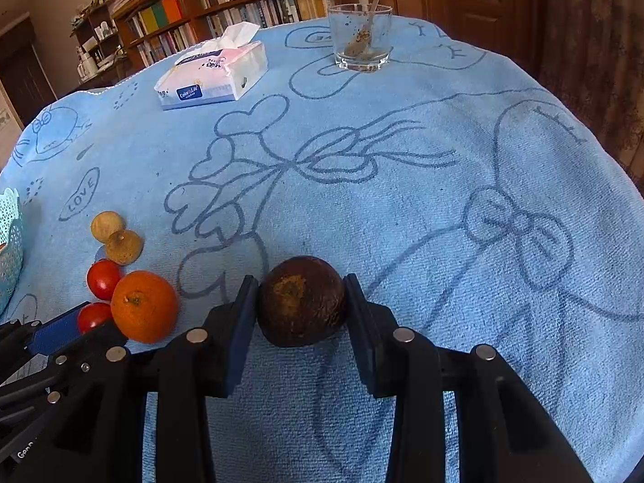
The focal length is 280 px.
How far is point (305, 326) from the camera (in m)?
0.102
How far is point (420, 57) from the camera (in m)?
0.282
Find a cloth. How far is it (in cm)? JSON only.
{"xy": [437, 176], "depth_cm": 16.5}
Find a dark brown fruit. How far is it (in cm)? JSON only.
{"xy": [301, 308], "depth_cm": 10.3}
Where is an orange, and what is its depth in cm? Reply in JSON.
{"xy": [145, 305], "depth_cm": 11.8}
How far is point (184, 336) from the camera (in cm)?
7.6
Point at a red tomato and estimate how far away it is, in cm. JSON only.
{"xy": [102, 277], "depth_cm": 14.6}
